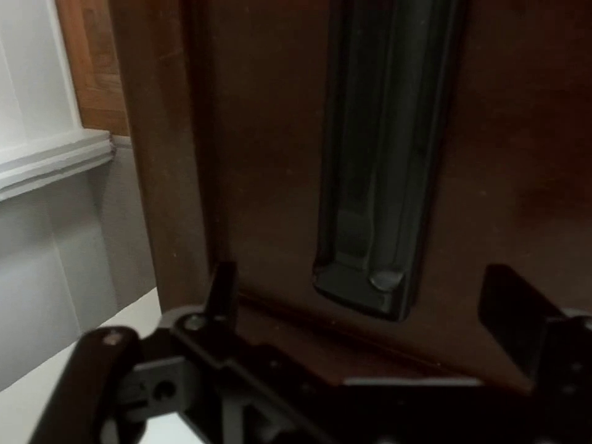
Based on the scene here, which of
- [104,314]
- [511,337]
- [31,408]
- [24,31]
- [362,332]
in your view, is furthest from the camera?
[104,314]

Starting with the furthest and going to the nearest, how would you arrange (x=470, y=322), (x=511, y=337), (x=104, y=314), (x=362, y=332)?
(x=104, y=314)
(x=362, y=332)
(x=470, y=322)
(x=511, y=337)

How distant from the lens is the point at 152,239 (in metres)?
0.275

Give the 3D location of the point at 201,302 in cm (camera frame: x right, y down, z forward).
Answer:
(-6.1, 5.2, 28.9)

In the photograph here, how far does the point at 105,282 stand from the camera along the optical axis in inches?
67.31

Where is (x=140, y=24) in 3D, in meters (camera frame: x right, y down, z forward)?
(-0.076, -0.096, 0.216)

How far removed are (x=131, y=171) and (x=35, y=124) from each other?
1.024 feet

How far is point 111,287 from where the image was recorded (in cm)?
174.4

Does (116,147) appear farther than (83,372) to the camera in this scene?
Yes

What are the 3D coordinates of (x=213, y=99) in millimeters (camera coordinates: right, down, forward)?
(-45, -67, 246)

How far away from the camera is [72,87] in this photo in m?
1.413

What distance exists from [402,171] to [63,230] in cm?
156.5

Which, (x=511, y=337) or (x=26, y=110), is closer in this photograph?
(x=511, y=337)

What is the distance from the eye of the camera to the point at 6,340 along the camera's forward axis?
1.409m

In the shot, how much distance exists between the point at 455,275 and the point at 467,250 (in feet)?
0.047

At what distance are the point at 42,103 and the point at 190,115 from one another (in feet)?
4.421

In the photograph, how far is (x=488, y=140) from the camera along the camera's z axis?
0.596 ft

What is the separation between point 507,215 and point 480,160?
0.99 inches

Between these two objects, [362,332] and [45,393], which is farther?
[45,393]

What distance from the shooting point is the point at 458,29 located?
0.166m

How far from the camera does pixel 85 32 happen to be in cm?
128.9

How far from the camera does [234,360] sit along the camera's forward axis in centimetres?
9.2
